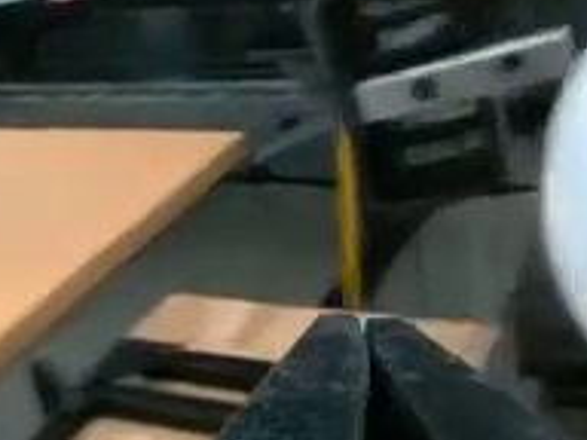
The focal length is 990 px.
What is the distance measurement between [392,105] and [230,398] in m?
0.571

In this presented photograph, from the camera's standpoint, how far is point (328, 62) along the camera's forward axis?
223mm

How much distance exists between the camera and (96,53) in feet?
12.010

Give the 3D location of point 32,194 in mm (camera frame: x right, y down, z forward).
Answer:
(-281, -28, 1050)

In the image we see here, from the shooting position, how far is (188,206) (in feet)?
3.407

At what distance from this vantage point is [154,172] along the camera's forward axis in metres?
1.065

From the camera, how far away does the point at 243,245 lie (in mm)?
2604

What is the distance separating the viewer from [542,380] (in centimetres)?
59.3

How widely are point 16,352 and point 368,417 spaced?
751 millimetres

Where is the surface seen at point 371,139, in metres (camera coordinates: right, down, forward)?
(0.018, -0.019, 0.228)

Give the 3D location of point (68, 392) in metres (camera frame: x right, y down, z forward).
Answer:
(-0.177, 0.136, 0.775)

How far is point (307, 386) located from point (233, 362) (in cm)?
72.1

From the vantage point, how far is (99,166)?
1106 millimetres

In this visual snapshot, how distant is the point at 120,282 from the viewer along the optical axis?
0.936 m

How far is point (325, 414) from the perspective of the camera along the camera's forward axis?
79 millimetres

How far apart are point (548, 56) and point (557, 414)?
1.392 feet
